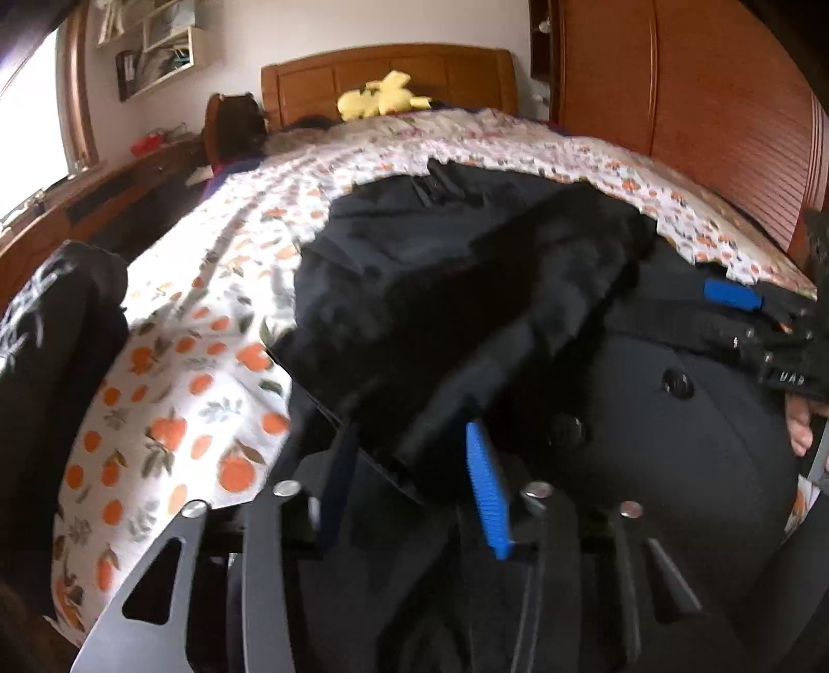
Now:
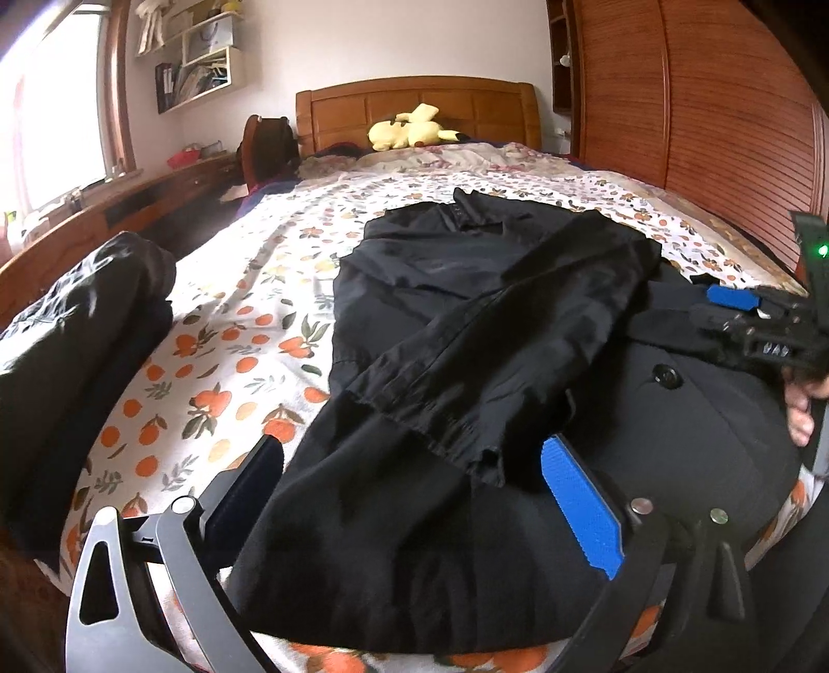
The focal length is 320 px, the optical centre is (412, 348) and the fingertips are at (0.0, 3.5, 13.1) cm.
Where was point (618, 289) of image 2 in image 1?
[600, 272]
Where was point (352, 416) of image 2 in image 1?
[320, 442]
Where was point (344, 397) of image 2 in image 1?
[312, 417]
